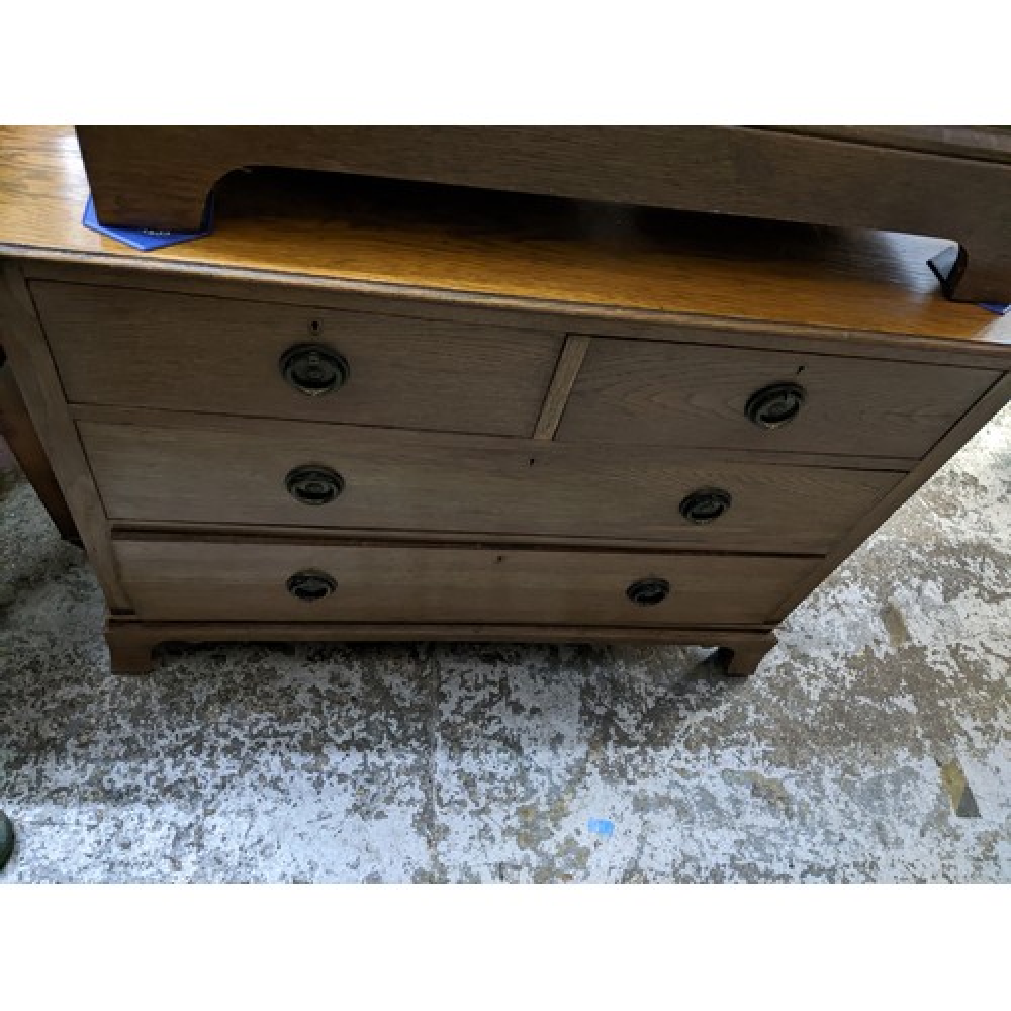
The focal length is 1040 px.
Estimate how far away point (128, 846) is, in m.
1.379
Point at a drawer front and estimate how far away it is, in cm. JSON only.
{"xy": [468, 486], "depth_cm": 125.9}
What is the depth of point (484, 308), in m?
1.031
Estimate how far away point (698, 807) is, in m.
1.556
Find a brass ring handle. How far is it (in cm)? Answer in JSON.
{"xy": [314, 369], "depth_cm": 108.1}
